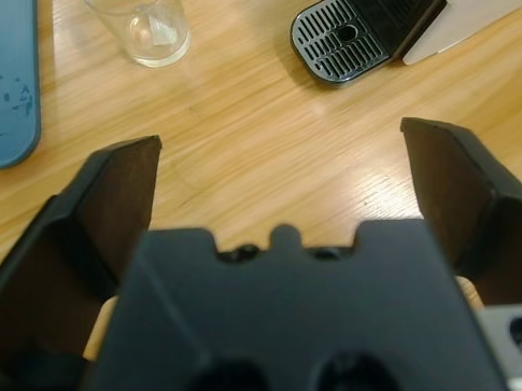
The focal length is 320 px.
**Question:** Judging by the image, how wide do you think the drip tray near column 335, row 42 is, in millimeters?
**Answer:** 71

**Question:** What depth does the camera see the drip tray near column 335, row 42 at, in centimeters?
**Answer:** 30.4

